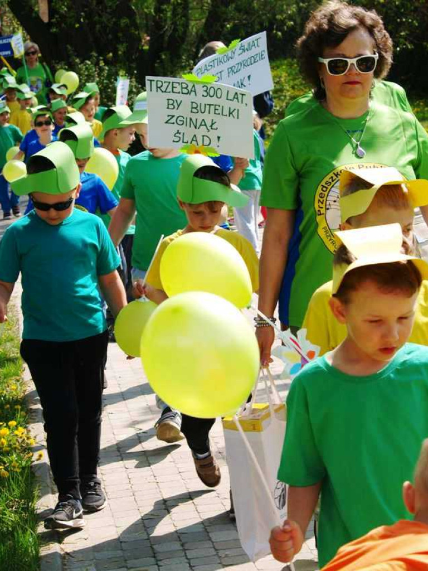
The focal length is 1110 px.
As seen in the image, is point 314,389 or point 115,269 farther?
point 115,269

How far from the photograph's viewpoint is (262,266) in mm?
4648

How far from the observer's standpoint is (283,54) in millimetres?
32281

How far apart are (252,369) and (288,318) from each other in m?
1.74

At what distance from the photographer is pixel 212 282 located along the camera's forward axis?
3.56m

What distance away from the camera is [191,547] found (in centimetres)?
538

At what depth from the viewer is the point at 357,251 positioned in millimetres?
3020

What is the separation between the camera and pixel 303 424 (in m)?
3.16

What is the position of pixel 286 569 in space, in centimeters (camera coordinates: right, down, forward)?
(31, 124, 482)

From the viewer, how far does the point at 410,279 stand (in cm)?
305

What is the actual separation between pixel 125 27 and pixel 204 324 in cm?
2181

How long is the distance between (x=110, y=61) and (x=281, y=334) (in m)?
21.1

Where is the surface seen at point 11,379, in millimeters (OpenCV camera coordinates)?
(-1581, 733, 8641)

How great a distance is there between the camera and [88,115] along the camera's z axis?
14664 millimetres

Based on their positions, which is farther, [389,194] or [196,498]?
[196,498]

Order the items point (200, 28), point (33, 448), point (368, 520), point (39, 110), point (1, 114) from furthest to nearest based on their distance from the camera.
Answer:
1. point (200, 28)
2. point (1, 114)
3. point (39, 110)
4. point (33, 448)
5. point (368, 520)

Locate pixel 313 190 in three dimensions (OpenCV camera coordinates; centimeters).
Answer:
(40, -38, 444)

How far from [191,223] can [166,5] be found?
719 inches

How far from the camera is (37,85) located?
2352 cm

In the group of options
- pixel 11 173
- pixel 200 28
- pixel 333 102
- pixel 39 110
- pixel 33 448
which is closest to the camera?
pixel 333 102

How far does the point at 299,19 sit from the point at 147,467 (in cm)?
2060

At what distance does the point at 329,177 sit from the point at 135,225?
429 centimetres

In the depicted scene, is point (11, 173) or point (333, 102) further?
point (11, 173)
